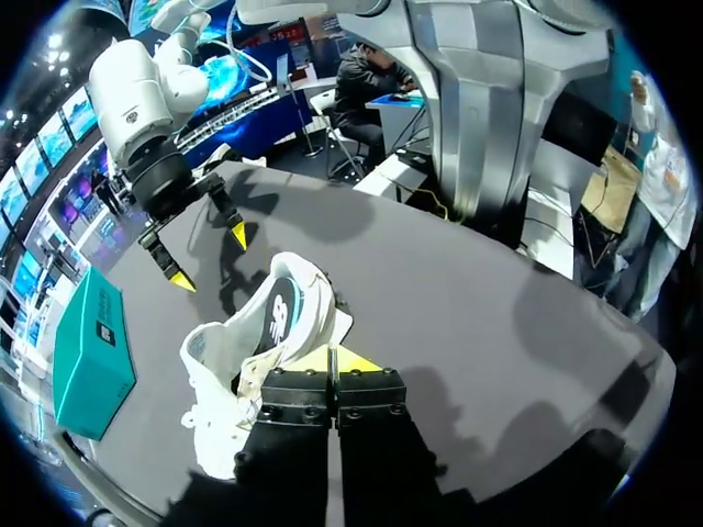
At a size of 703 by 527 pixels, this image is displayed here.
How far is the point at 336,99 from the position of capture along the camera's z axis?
1.282 meters

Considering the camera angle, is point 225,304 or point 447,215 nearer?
point 225,304

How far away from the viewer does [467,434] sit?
6.79 inches

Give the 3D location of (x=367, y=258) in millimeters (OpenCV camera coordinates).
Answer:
(36, -6, 352)

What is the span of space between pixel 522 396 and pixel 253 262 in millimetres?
462

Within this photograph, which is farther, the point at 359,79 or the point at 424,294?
the point at 359,79

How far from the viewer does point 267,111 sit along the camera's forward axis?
2025 mm

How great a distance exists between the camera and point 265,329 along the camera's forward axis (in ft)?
0.809

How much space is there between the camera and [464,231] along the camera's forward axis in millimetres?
341

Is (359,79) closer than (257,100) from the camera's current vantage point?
Yes

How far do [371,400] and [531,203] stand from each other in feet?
2.943

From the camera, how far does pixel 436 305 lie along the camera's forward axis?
11.00 inches

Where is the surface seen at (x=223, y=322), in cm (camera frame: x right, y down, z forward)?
(-19.4, 9.7, 33.3)

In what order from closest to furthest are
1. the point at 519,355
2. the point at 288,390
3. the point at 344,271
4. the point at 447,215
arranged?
the point at 288,390, the point at 519,355, the point at 344,271, the point at 447,215

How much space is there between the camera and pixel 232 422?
16.5 centimetres

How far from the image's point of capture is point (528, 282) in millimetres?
257

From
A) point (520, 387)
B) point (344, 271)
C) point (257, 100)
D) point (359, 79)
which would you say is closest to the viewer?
point (520, 387)

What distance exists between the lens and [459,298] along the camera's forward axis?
27.7cm

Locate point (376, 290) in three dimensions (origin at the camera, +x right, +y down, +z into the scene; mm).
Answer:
(45, 38, 314)

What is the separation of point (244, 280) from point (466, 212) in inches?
24.79

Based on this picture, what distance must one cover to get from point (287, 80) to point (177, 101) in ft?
7.010

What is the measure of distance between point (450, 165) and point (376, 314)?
53.8 centimetres

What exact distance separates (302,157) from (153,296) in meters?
2.298
